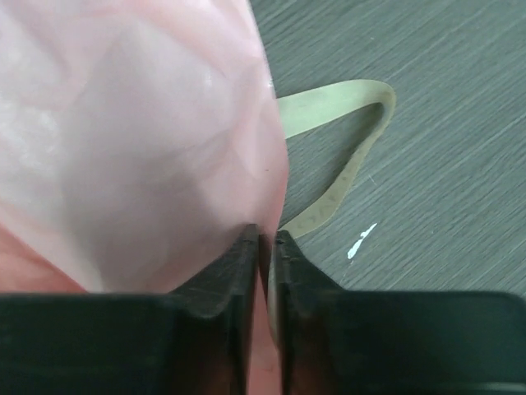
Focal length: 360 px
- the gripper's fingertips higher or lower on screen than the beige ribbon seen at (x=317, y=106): Lower.
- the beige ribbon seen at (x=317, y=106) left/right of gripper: Right.
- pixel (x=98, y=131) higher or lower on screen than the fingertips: Higher.
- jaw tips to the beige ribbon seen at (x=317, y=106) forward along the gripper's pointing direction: 8.4 centimeters.
